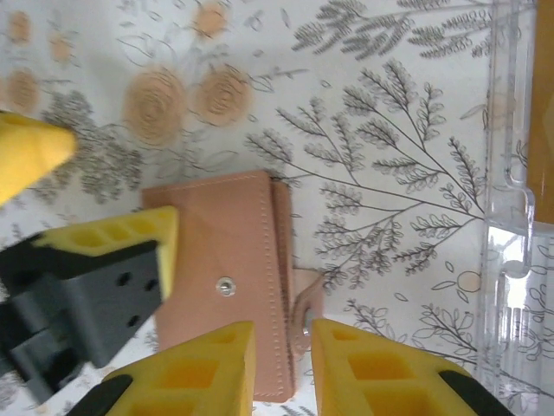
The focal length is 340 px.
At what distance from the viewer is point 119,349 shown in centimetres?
13.8

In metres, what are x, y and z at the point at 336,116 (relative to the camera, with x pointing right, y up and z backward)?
(0.025, 0.040, -0.148)

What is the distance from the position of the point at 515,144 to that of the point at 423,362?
0.100 meters

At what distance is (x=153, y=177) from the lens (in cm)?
18.5

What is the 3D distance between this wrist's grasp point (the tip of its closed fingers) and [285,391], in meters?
0.082

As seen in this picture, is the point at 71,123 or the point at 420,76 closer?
the point at 420,76

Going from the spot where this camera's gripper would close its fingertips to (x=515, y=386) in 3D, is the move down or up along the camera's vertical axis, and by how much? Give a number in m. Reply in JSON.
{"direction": "down", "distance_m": 0.036}

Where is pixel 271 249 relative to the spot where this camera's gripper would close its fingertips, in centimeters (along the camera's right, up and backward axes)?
(-0.5, 1.7, -6.0)

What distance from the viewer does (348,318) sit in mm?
155

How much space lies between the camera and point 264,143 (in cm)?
16.1

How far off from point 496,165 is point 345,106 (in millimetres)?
64

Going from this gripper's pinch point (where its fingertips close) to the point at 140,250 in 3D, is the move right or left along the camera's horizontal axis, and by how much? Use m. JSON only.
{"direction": "left", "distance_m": 0.053}

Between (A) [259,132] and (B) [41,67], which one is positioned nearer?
(A) [259,132]

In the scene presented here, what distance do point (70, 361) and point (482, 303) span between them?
16.5cm

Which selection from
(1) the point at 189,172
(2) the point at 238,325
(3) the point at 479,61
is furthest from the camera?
(1) the point at 189,172

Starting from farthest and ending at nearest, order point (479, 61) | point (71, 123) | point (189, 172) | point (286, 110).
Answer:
point (71, 123) > point (189, 172) > point (286, 110) > point (479, 61)

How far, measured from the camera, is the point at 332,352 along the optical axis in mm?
72

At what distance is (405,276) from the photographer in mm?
144

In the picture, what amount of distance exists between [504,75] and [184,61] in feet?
0.468

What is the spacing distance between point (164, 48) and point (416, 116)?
0.130 meters

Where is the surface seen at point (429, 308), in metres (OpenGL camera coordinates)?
(0.064, -0.043, -0.142)

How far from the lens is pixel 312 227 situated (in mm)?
157

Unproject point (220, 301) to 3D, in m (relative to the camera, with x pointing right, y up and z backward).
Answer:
(-0.029, -0.045, -0.164)

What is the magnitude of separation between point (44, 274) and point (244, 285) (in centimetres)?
8.1

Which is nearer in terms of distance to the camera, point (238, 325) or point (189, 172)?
point (238, 325)

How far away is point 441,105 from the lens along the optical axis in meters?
0.133

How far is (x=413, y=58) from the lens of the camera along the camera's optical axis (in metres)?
0.135
